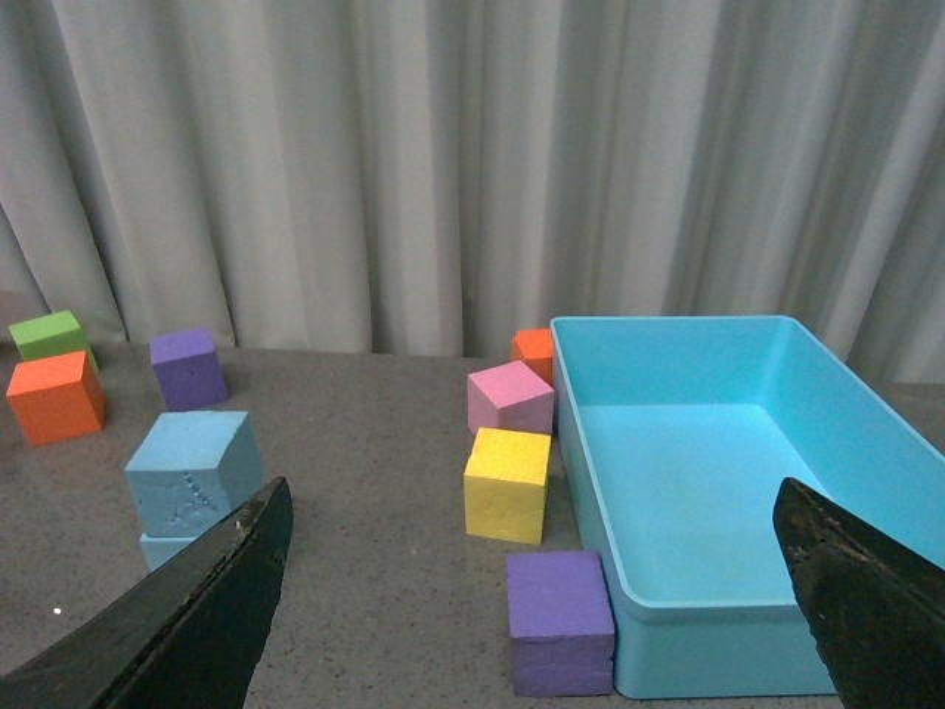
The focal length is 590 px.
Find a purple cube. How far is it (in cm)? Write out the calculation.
Location: (558, 604)
Endpoints: (510, 625), (612, 622)
Size in pixels = √((612 - 510)² + (625 - 622)²) = 102 px
True size ≈ 5.7 cm
Depth = focal length × true size / size in pixels = 590 × 5.7 / 102 = 33.0 cm
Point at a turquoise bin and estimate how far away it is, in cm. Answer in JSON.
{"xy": [687, 414], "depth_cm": 60.0}
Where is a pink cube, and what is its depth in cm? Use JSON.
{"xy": [510, 398], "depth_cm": 51.3}
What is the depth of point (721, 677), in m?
0.330
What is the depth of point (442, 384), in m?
0.654
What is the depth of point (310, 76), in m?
0.560
